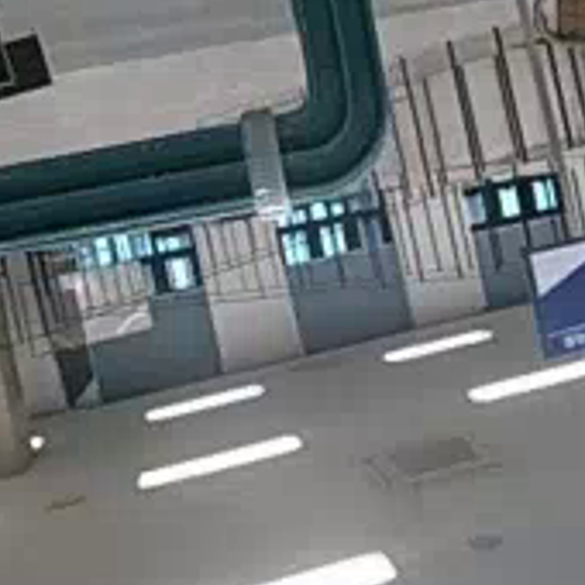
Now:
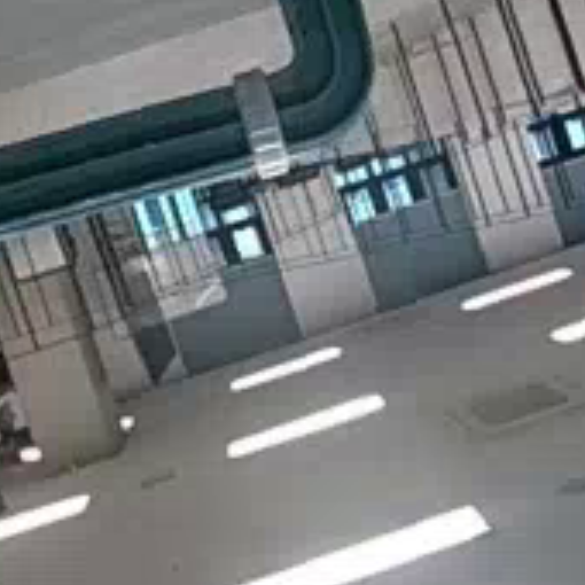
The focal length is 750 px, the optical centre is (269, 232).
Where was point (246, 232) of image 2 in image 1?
[178, 261]
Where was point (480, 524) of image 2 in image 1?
[388, 571]
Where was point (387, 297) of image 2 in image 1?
[312, 341]
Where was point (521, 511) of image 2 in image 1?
[429, 560]
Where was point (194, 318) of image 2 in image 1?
[115, 343]
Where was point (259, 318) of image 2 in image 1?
[183, 349]
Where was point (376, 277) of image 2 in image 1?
[304, 320]
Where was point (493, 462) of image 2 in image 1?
[405, 512]
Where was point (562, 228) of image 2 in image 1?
[488, 291]
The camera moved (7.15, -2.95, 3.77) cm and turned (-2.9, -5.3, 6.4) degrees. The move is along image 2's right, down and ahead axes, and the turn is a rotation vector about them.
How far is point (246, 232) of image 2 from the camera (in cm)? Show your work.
In image 1: (178, 261)
Lens distortion: small
Corrected for the turn = (178, 261) rotated by (2.9, 5.3, -6.4) degrees = (249, 229)
Disparity in x = 249 - 246 = 3 px, too small to triangulate
Estimated depth ≈ 846.4 cm
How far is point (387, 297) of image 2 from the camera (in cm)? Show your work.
In image 1: (312, 341)
Lens distortion: small
Corrected for the turn = (312, 341) rotated by (2.9, 5.3, -6.4) degrees = (391, 294)
Disparity in x = 391 - 387 = 4 px, too small to triangulate
Estimated depth ≈ 860.1 cm
